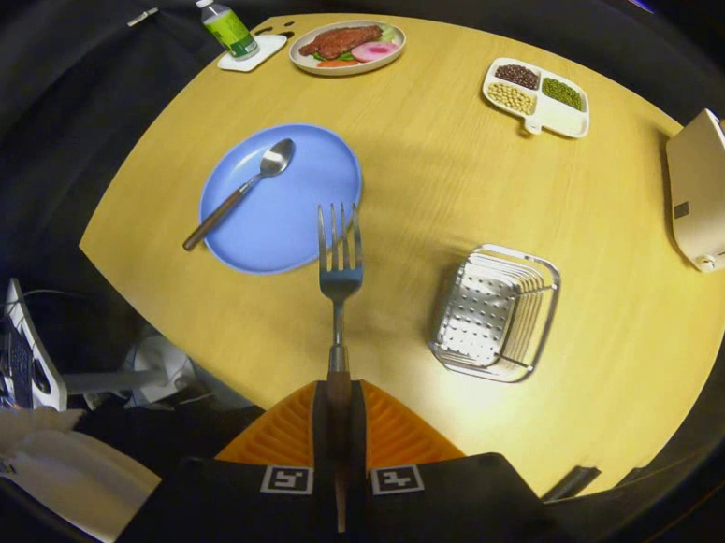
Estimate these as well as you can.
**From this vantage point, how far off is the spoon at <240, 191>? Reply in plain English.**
Along the camera's viewing axis, the spoon at <240, 191> is 13.1 inches out.

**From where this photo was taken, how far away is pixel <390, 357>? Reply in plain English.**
In this image, the depth of pixel <390, 357> is roughly 11.1 inches.

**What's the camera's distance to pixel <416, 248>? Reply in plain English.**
From the viewpoint of this photo, pixel <416, 248> is 12.0 inches away.

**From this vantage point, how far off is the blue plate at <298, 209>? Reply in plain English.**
The image puts the blue plate at <298, 209> at a depth of 13.0 inches.

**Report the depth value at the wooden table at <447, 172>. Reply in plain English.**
The image puts the wooden table at <447, 172> at a depth of 12.5 inches.

